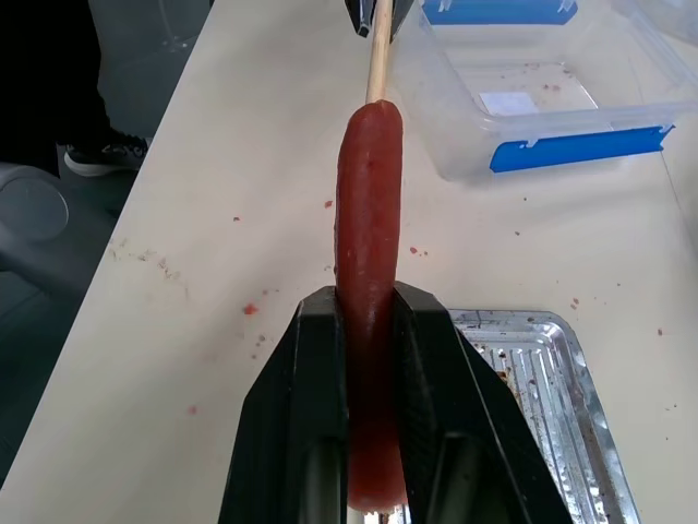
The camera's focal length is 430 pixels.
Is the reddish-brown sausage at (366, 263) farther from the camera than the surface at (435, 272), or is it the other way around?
That would be the surface at (435, 272).

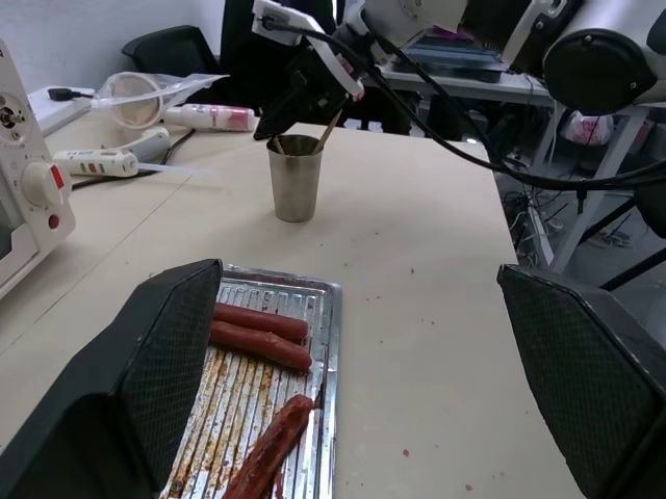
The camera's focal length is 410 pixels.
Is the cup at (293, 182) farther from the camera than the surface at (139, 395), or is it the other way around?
That would be the cup at (293, 182).

